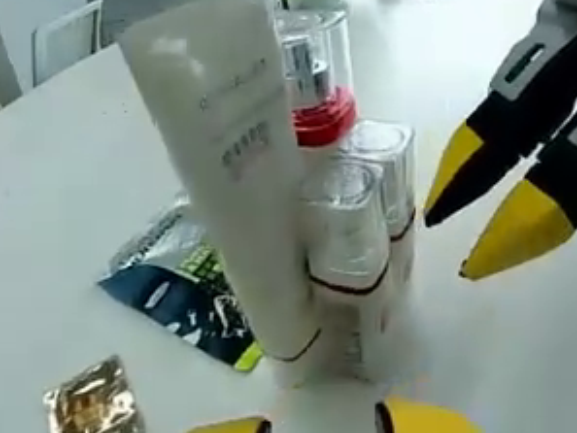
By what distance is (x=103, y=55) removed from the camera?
96.5 centimetres

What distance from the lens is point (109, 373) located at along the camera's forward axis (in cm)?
23.1

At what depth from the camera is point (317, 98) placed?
159 millimetres

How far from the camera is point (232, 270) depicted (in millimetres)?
147

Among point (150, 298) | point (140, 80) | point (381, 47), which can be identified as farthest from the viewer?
point (381, 47)

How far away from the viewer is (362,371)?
0.645 ft

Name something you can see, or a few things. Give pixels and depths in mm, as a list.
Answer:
- tall white tube [228, 169]: 121 mm
- small gold packet [92, 410]: 210 mm
- red pump bottle [315, 84]: 156 mm

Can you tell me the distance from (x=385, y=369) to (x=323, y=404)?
0.038m

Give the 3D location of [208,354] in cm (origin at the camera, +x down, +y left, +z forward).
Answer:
(8.2, 4.9, 23.4)

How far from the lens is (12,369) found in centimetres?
24.0

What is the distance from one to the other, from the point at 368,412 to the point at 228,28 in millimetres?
183

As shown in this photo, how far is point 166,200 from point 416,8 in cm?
76.9

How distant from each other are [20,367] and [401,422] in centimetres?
27.8

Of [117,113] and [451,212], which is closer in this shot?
[451,212]

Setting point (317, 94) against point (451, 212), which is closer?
point (317, 94)

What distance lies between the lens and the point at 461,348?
206mm

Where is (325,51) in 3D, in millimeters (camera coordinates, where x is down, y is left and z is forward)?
(-65, -14, 151)

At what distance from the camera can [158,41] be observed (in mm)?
93
